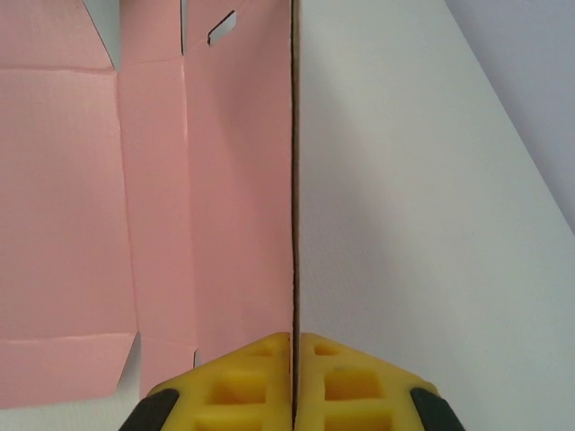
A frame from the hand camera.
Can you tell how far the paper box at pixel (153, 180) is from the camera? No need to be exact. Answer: It's roughly 20 cm from the lens.
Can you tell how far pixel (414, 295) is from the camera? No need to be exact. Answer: It's roughly 31 cm from the lens.
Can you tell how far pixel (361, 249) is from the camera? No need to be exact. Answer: It's roughly 31 cm from the lens.
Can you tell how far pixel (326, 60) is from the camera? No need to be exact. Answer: It's roughly 37 cm from the lens.
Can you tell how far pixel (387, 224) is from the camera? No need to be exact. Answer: It's roughly 33 cm from the lens.
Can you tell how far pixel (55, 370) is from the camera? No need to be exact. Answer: It's roughly 18 cm from the lens.
